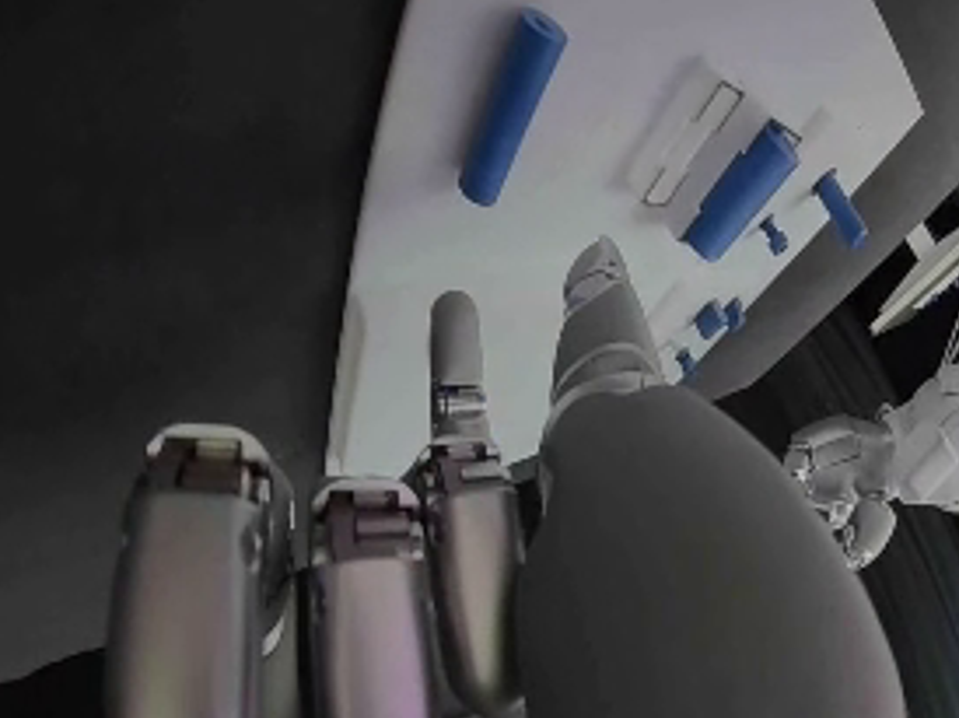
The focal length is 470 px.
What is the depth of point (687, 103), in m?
0.163
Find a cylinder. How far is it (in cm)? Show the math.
Pixel: (516, 106)
Edge pixels: (476, 200), (544, 16)
Span in the image = √((544 − 476)² + (200 − 16)²) = 196 px
Real span ≈ 4.9 cm
Depth = focal length × real span ÷ span in the image = 470 × 4.9 ÷ 196 = 11.8 cm
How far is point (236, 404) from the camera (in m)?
0.173
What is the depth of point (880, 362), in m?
1.941
